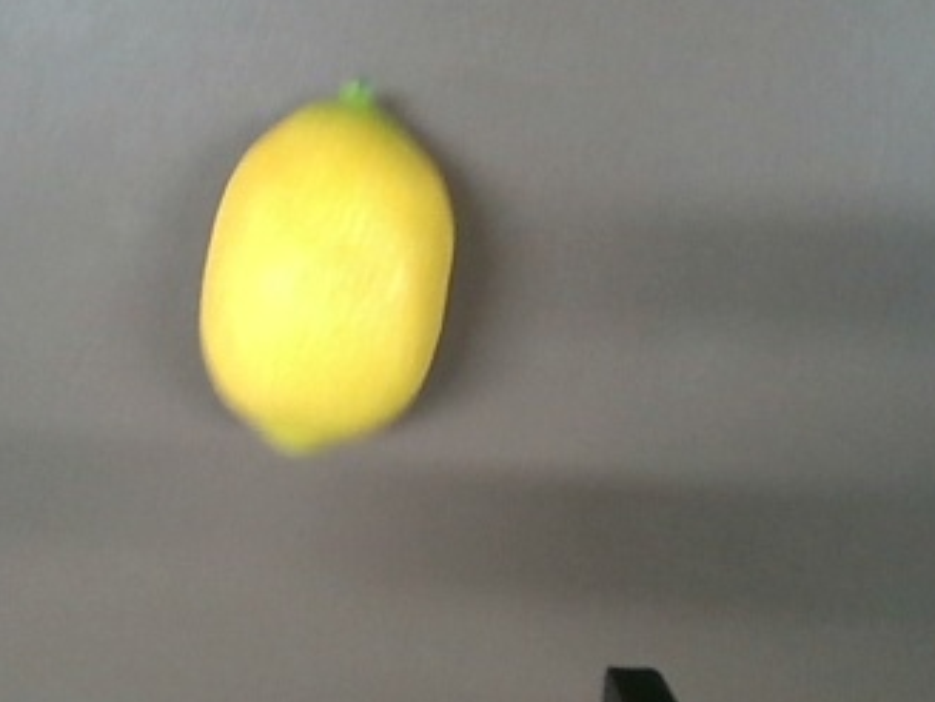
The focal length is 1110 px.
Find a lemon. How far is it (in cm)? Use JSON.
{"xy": [329, 255], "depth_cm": 26.2}
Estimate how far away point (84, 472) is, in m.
0.333
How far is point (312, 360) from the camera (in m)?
0.268
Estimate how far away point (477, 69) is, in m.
0.302
